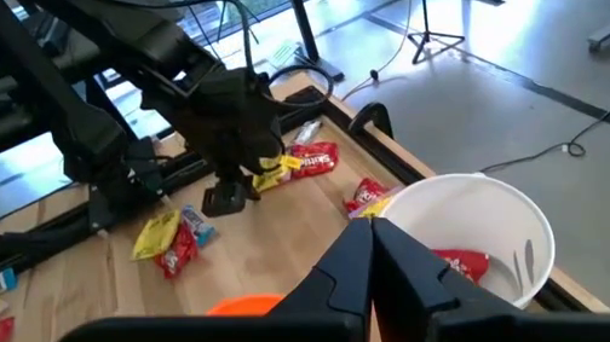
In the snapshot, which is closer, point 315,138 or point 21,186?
point 315,138

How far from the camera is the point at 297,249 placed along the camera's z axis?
511 mm

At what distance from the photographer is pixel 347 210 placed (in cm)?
52.3

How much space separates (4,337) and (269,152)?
42.2cm

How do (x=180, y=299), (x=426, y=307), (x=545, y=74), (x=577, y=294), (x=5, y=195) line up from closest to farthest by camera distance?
1. (x=426, y=307)
2. (x=577, y=294)
3. (x=180, y=299)
4. (x=545, y=74)
5. (x=5, y=195)

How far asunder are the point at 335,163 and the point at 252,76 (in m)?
0.23

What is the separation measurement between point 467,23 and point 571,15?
63.4cm

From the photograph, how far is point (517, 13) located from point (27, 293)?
9.697ft

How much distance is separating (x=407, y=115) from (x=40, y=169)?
2.43m

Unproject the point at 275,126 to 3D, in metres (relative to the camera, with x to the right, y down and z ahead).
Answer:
(-0.036, -0.056, 0.498)

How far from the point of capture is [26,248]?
2.062 ft

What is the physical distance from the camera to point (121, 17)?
416mm

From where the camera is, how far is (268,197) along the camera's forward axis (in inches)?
23.64

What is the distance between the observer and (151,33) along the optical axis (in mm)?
419

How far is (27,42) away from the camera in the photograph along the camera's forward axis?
1.644ft

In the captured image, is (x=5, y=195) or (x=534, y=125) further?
(x=5, y=195)

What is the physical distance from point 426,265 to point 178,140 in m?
0.78

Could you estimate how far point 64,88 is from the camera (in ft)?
1.78

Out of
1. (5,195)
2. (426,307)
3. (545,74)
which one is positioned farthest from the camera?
(5,195)

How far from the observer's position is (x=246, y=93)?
1.366 feet

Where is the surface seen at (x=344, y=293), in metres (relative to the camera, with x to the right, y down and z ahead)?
(0.007, 0.020, 0.065)

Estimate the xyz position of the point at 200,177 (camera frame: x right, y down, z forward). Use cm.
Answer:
(-17.7, 1.0, 68.8)

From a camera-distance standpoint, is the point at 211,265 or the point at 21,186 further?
the point at 21,186
